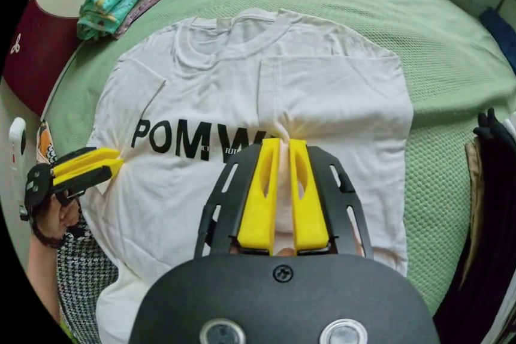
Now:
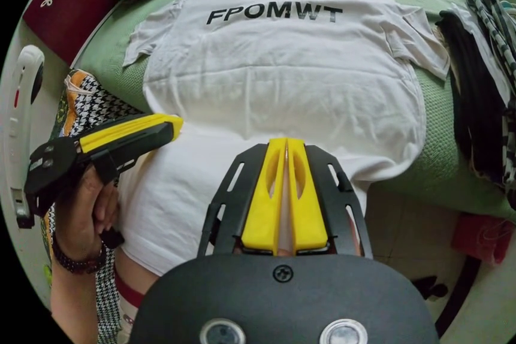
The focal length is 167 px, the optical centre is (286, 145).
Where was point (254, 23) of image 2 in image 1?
[159, 169]
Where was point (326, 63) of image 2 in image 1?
hidden
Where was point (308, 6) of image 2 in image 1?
[242, 134]
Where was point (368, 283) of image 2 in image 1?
on the gripper
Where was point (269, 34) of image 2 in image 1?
[174, 206]
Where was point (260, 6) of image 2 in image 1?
[169, 128]
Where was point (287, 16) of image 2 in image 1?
[204, 158]
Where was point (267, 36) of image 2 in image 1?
[172, 211]
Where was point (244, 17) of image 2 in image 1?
[150, 149]
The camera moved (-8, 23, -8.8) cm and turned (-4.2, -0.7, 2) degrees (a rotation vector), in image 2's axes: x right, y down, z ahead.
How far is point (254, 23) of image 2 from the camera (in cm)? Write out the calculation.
In image 1: (159, 169)
Lens distortion: too large to triangulate
Depth by eye ~ 24.2 cm
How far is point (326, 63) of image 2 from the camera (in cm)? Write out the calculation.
In image 1: hidden, so can't triangulate
Depth by eye ~ 21.1 cm
